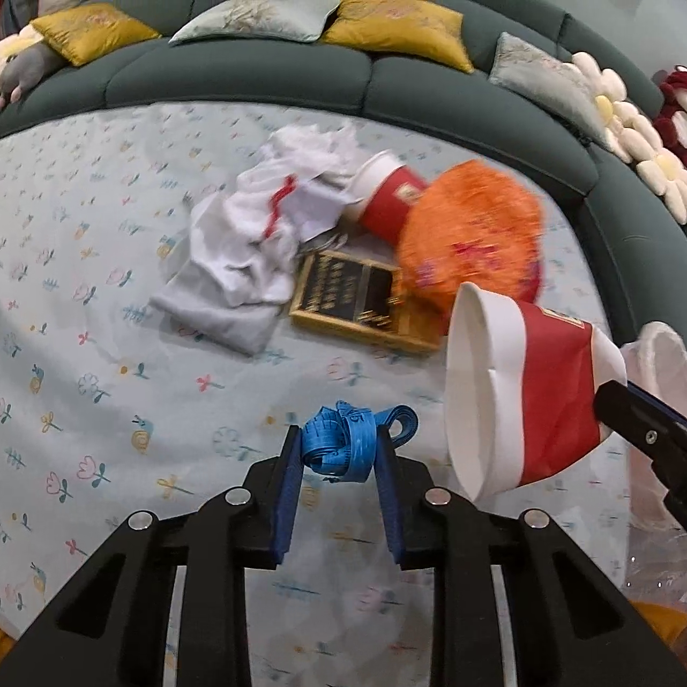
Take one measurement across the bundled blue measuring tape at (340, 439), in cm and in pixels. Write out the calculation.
Actual span ≈ 2.7 cm
Edge pixels: (356, 482), (361, 408)
Span in the image = √((361 − 356)² + (482 − 408)²) = 74 px
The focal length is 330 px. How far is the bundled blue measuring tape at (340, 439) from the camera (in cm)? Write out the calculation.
Depth = focal length × actual span / span in the image = 330 × 2.7 / 74 = 12.0 cm
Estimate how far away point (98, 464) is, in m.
0.143
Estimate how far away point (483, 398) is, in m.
0.114
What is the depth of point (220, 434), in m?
0.167
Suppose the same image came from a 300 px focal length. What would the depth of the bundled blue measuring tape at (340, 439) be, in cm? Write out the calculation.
Depth = focal length × actual span / span in the image = 300 × 2.7 / 74 = 10.9 cm
